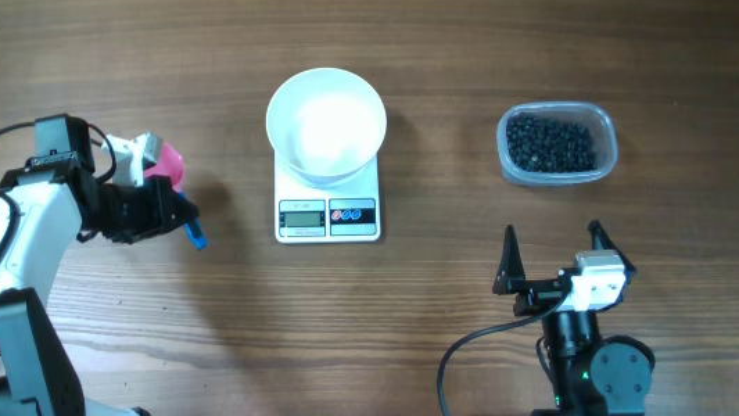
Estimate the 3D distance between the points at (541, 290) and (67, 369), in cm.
47.8
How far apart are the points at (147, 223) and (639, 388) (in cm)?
55.4
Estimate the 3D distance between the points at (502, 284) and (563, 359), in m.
0.099
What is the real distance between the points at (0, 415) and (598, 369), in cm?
50.3
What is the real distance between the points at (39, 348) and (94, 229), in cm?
30.3
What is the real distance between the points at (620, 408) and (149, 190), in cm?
55.4
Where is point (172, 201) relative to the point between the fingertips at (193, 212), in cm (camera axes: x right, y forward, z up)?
-2.1, -3.3, 1.4
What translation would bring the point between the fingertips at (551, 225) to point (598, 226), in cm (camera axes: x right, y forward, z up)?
4.9, -1.4, -0.2
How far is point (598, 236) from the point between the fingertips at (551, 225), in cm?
5.2
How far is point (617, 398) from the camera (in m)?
0.576
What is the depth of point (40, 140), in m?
0.690
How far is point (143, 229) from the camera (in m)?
0.771
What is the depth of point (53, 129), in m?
0.692
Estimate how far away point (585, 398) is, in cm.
62.2
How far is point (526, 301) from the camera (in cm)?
68.6
